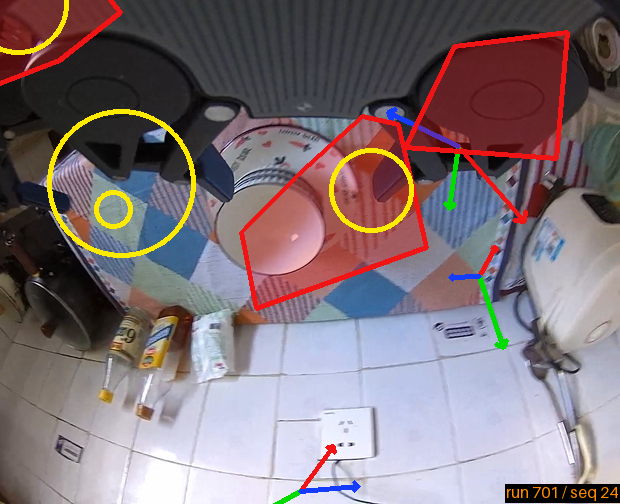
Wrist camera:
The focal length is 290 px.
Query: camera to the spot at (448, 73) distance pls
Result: That's 4.3 cm.
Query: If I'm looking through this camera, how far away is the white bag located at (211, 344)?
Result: It's 54.3 cm away.
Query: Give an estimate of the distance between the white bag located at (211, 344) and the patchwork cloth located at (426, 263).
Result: 44.2 cm
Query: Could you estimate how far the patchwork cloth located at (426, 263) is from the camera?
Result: 49.6 cm or so.
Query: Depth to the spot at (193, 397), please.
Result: 51.1 cm from the camera.
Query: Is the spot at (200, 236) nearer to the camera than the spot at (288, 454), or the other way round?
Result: The nearer one is the spot at (288, 454).
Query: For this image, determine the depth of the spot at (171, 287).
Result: It's about 56.9 cm away.
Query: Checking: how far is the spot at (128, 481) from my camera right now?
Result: I'd say 36.2 cm.
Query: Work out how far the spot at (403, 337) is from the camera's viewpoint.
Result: The camera is 54.3 cm from the spot at (403, 337).
